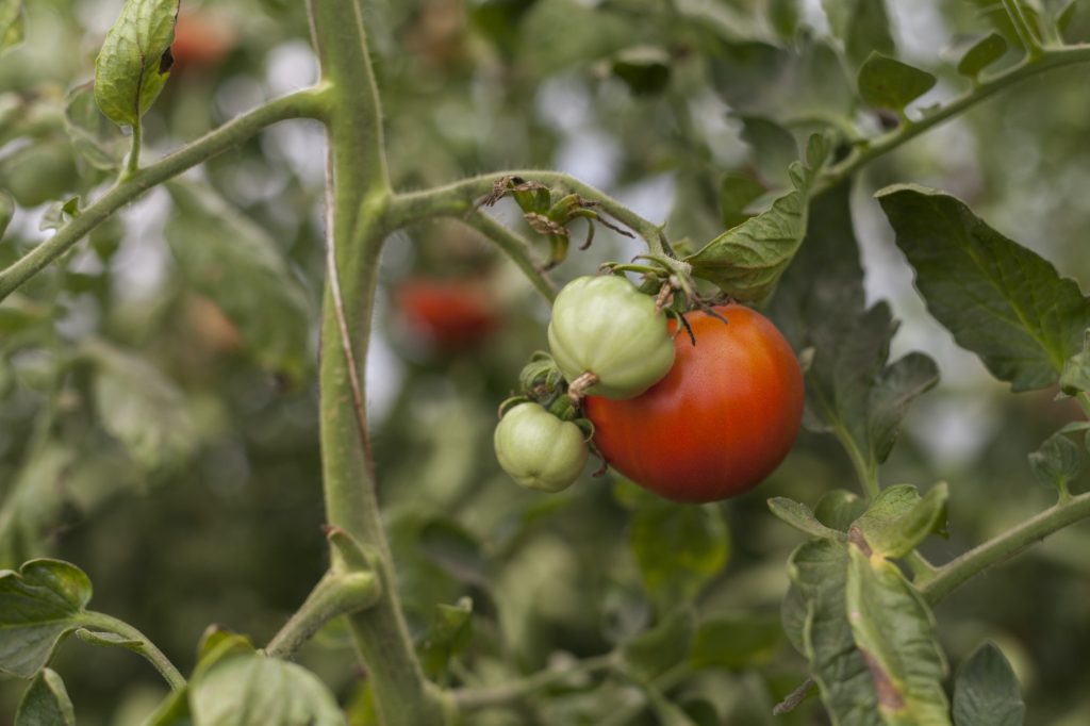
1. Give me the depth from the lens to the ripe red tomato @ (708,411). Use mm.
565mm
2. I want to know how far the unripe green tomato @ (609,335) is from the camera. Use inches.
21.1in
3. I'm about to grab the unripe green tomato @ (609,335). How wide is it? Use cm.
4.1cm
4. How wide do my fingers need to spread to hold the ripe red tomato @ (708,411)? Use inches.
2.6in
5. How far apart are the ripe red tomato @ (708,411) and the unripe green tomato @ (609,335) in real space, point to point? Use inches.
2.0in
